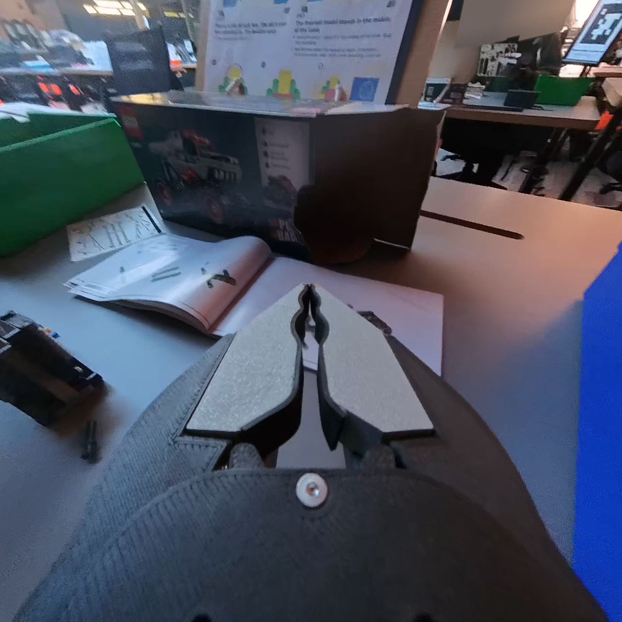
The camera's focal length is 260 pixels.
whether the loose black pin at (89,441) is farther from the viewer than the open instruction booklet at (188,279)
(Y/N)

N

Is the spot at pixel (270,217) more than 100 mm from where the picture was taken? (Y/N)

Y

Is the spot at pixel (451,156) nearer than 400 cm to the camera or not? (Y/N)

Y

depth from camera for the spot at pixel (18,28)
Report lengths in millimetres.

3835 mm

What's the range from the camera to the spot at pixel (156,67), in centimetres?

127.1 cm

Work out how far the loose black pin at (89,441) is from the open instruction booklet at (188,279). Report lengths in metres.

0.139 m

